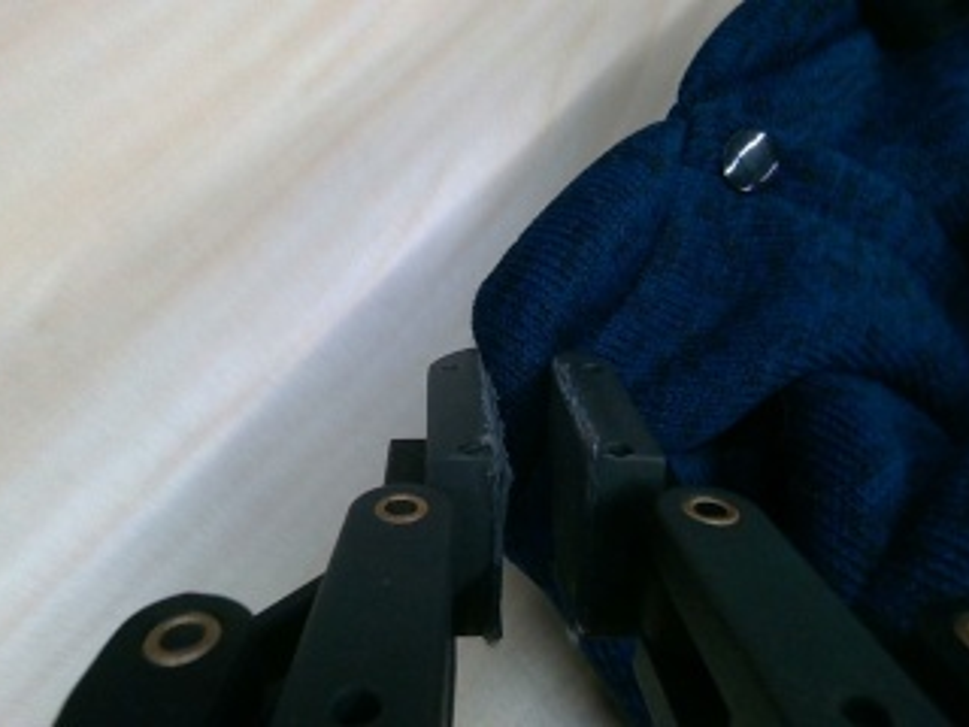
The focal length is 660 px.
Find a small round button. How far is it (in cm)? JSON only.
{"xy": [749, 168], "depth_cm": 14.3}
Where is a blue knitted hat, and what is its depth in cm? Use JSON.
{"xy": [837, 316], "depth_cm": 12.9}
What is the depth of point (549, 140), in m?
0.204
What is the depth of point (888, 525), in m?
0.104
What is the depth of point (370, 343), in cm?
17.6
